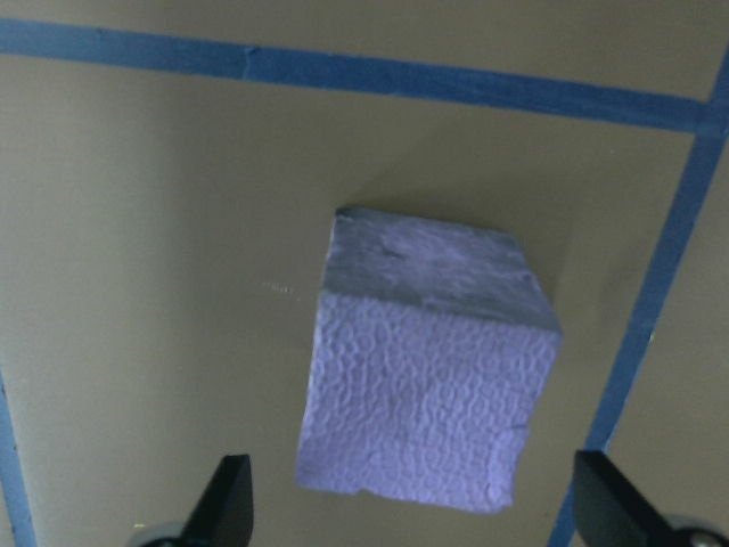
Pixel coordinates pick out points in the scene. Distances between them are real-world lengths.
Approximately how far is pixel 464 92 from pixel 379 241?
52 mm

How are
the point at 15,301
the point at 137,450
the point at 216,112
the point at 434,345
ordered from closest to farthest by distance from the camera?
the point at 434,345, the point at 216,112, the point at 15,301, the point at 137,450

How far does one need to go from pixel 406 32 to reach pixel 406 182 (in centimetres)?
4.4

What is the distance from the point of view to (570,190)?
6.69 inches

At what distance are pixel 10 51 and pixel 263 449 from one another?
0.541 ft

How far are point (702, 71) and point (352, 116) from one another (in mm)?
104

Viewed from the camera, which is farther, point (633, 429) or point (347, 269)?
point (633, 429)

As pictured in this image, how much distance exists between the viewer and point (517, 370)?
0.12m

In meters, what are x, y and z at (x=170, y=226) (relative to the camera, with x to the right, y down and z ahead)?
(-0.068, -0.015, 0.178)

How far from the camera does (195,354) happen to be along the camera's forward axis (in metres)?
0.20

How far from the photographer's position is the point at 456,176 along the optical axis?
16.9cm

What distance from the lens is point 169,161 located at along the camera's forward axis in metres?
0.17

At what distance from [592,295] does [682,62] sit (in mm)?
78

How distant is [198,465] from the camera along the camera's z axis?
22.1 centimetres

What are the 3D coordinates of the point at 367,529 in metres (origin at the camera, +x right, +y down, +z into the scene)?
(-0.002, 0.115, 0.234)

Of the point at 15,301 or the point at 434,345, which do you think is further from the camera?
the point at 15,301

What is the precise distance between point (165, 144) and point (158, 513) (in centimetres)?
16.5

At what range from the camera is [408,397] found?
129mm

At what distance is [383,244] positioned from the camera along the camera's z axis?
0.15m

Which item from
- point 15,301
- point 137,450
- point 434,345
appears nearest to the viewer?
point 434,345

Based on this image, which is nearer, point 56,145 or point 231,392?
point 56,145

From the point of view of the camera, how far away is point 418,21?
0.495 ft

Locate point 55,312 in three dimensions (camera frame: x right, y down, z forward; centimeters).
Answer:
(-11.6, 1.6, 19.3)
